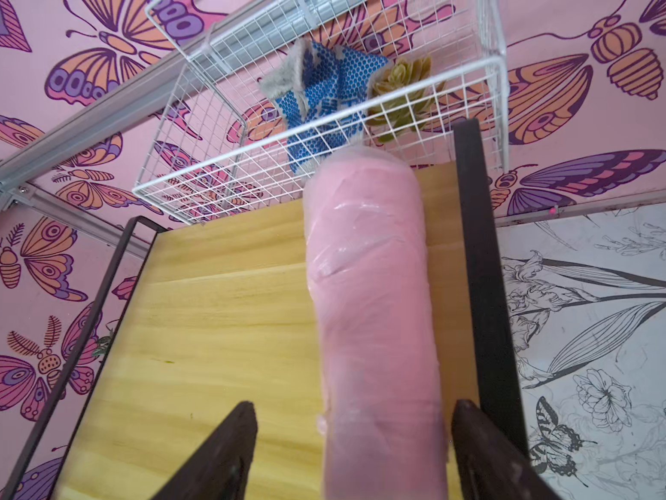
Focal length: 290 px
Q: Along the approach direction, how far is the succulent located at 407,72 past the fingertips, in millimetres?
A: 179 mm
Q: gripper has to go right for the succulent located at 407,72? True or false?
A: true
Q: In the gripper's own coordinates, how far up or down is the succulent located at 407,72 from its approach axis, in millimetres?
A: up: 103 mm
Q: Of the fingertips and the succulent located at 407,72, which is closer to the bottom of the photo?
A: the fingertips
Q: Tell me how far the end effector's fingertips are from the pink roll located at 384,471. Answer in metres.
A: 0.017 m
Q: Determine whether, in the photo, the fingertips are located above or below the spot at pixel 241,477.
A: above
